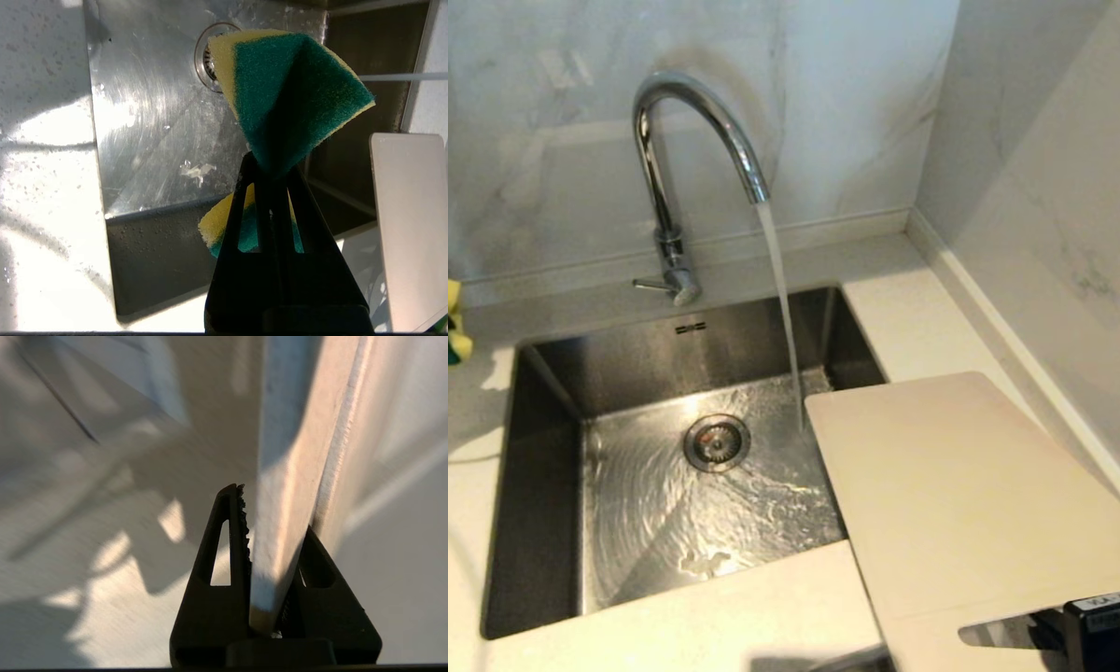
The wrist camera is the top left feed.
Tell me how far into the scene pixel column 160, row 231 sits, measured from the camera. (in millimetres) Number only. 501
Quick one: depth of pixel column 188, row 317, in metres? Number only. 0.365
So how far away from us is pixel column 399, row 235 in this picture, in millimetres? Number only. 444
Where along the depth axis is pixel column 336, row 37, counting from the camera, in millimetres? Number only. 594
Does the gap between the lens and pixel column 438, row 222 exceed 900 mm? No.
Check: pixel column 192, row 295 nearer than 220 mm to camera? No.
